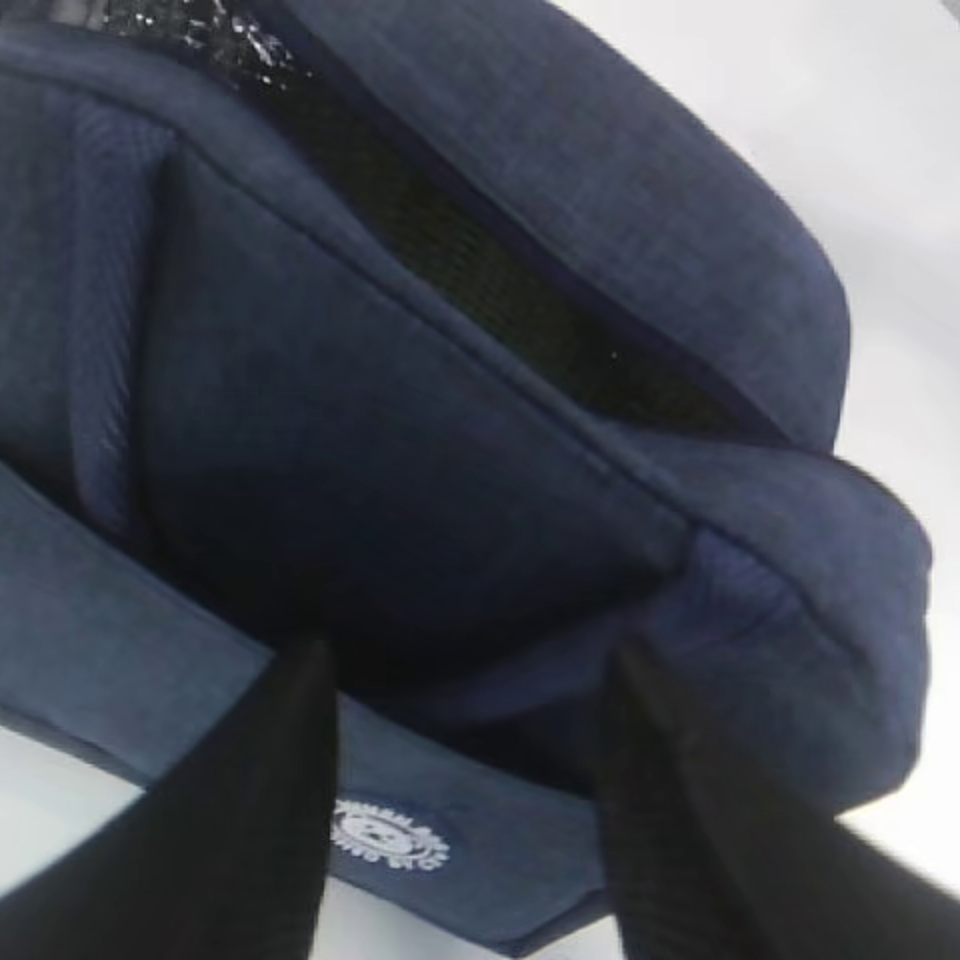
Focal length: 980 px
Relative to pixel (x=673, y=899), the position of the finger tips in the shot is higher.
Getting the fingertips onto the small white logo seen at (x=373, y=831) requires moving 1.9 centimeters to the left, 8.2 centimeters down and 6.9 centimeters forward.
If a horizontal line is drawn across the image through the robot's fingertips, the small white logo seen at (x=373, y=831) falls below it.
